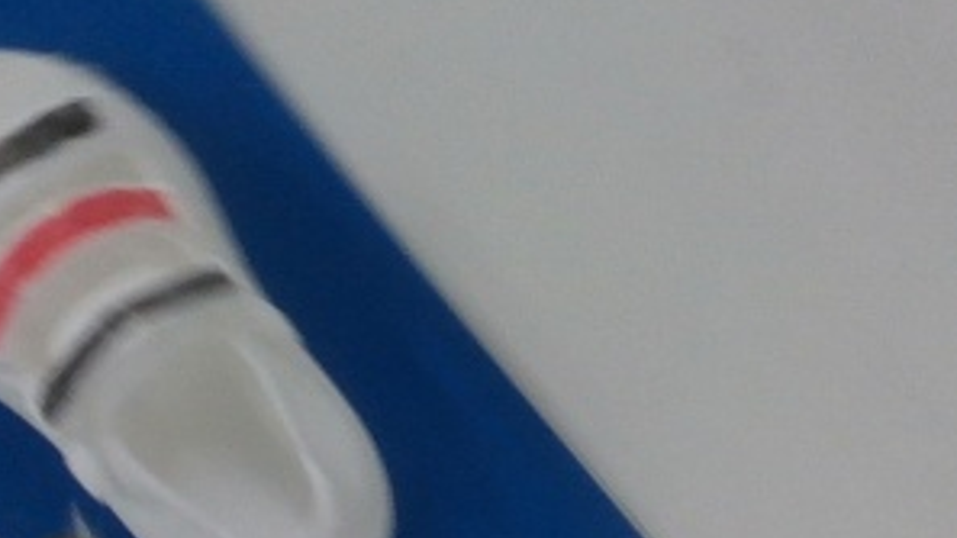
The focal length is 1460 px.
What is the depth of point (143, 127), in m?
0.291
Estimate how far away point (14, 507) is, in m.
0.290
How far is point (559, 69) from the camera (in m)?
0.321
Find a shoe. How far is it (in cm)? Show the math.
Location: (62, 269)
Edge pixels: (40, 431), (231, 240)
Apparent size = sqrt((231 - 40)**2 + (431 - 240)**2) = 270 px
Real size ~ 5.0 cm
Depth = focal length * real size / apparent size = 1460 * 5.0 / 270 = 27.0 cm
